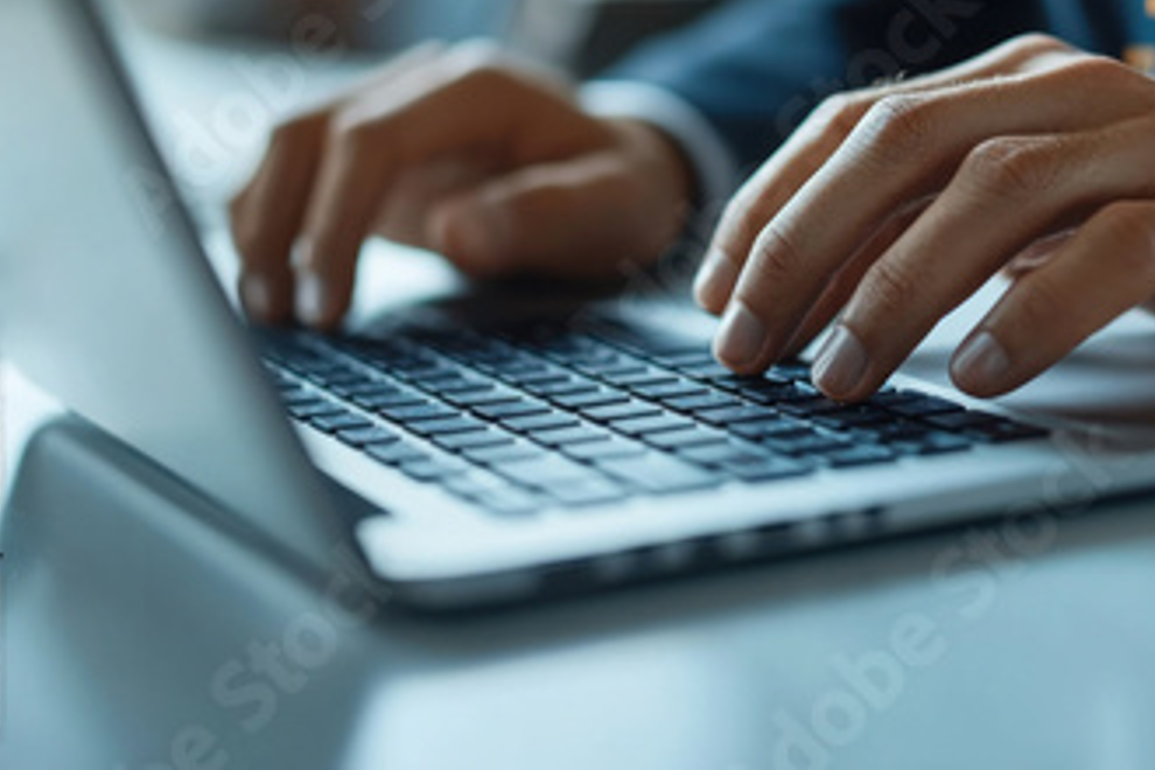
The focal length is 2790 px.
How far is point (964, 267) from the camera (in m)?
0.658
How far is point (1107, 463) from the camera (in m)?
0.602
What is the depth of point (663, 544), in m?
0.557
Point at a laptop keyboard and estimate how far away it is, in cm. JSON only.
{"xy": [596, 418], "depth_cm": 64.7}
